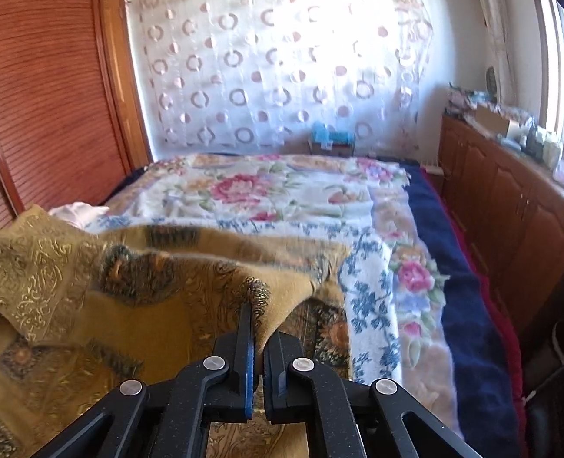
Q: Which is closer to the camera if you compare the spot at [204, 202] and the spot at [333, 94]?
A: The spot at [204, 202]
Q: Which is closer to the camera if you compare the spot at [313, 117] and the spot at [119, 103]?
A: The spot at [119, 103]
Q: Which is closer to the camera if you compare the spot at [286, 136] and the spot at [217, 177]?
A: The spot at [217, 177]
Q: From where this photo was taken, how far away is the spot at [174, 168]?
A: 1.34 meters
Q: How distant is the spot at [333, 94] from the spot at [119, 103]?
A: 1.44 meters
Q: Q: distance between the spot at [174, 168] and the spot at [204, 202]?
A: 0.44 meters
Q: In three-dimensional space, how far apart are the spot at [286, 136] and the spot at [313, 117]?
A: 0.27 meters
